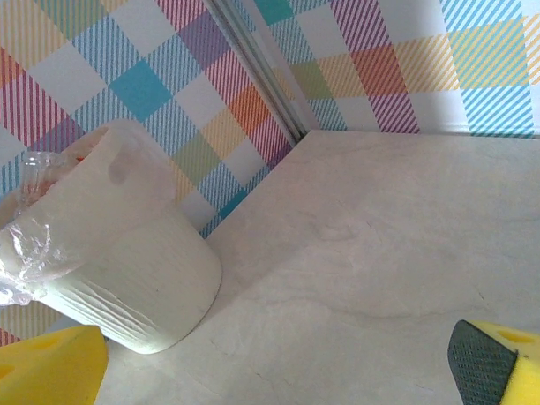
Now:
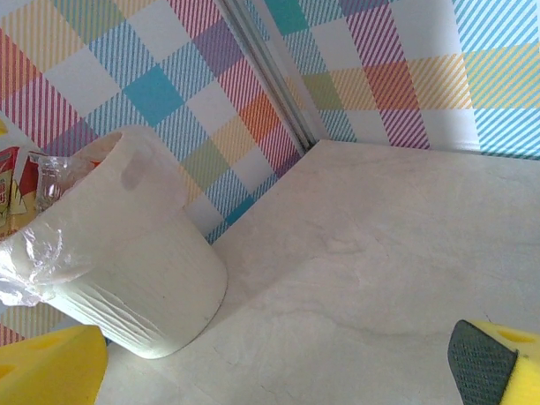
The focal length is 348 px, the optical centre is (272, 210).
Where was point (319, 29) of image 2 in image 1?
[304, 16]
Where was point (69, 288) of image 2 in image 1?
[60, 285]
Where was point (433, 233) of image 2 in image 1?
[425, 215]
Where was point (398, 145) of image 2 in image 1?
[388, 130]
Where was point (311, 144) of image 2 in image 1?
[301, 134]
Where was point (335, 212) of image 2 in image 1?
[327, 200]
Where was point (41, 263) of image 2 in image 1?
[30, 259]
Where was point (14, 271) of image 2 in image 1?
[3, 268]
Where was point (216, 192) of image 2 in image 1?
[208, 186]
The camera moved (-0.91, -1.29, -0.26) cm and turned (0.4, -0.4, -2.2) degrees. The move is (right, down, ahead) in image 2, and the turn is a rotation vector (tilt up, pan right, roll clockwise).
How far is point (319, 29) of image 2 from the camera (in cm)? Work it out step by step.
Same point in image 1: (304, 16)
Lens distortion: small
Without the rotation = (304, 16) rotated by (-0.4, 0.4, 2.2) degrees = (314, 20)
Parallax in y = 20 − 29 = -9 px, too small to triangulate
Depth ≈ 61.3 cm
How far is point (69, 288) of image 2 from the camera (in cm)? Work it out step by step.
Same point in image 1: (60, 285)
Lens distortion: small
Without the rotation = (60, 285) rotated by (-0.4, 0.4, 2.2) degrees = (60, 279)
Parallax in x = 60 − 69 = -9 px, too small to triangulate
Depth ≈ 43.9 cm
